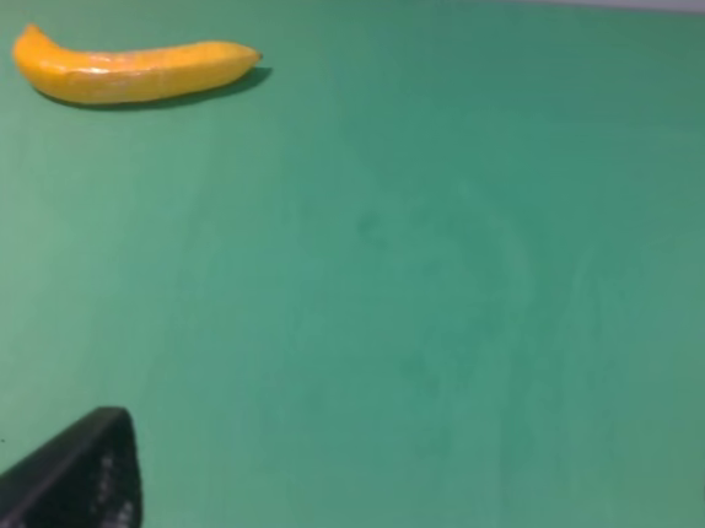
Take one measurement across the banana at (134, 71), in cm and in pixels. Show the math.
Physical size: about 16.1 cm
Edges: (15, 61), (235, 80)
Size in pixels = sqrt((235 - 15)^2 + (80 - 61)^2) = 221 px
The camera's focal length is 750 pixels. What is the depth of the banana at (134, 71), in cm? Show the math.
Distance from the camera = focal length * physical size / size in pixels = 750 * 16.1 / 221 = 54.6 cm
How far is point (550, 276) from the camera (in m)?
0.463
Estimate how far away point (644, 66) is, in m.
0.607
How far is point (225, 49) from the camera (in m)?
0.558
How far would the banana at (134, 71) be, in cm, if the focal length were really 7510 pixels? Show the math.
Distance from the camera = focal length * physical size / size in pixels = 7510 * 16.1 / 221 = 547.1 cm
